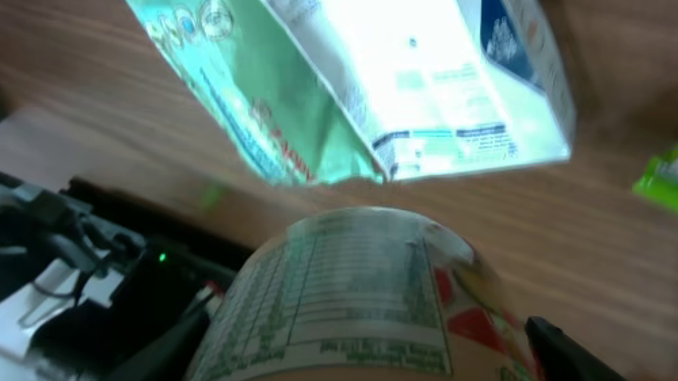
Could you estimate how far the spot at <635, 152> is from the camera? 16.2 centimetres.
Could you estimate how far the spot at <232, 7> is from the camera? 15.1 centimetres.
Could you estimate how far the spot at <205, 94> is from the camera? 19.1 centimetres.
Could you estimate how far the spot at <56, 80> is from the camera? 32.3 centimetres.
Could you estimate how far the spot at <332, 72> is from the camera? 16.7 centimetres.
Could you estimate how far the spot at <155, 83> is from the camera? 27.1 centimetres.
